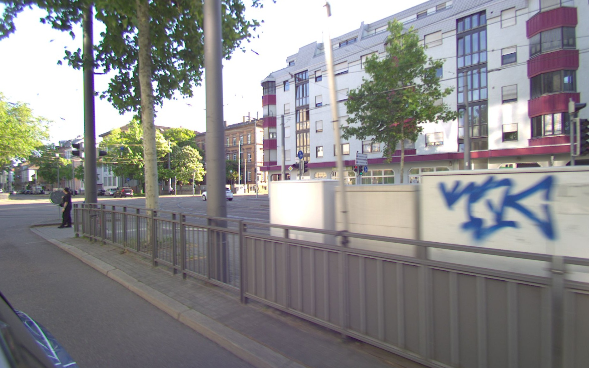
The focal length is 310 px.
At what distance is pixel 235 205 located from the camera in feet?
106

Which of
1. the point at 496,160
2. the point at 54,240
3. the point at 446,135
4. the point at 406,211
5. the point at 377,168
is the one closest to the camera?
the point at 406,211

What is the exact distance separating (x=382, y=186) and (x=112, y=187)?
72.1 meters

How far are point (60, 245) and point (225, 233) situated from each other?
198 inches

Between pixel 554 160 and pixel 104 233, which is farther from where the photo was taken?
pixel 554 160

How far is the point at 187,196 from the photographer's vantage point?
60594 mm

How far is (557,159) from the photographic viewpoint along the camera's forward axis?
21.2 m

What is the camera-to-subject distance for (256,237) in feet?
32.0

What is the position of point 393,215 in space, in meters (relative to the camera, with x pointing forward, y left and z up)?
(2.60, -0.82, -0.25)

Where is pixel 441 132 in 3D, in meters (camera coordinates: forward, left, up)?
(26.06, -12.22, 4.17)

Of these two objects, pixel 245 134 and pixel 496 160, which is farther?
pixel 245 134

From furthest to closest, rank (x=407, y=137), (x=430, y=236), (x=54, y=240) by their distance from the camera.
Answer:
(x=407, y=137) → (x=54, y=240) → (x=430, y=236)

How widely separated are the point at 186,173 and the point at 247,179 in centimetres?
1610

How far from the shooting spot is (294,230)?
470 inches

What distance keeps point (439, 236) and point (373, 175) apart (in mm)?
28576

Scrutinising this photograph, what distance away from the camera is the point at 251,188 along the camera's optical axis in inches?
2800

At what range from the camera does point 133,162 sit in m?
53.8

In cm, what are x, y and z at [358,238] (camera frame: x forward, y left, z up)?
(971, -197, -165)

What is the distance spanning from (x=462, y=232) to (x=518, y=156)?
24.1 metres

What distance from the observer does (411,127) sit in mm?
17776

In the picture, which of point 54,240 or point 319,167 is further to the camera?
point 319,167

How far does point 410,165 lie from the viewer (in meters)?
27.3

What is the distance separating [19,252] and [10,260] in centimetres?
137
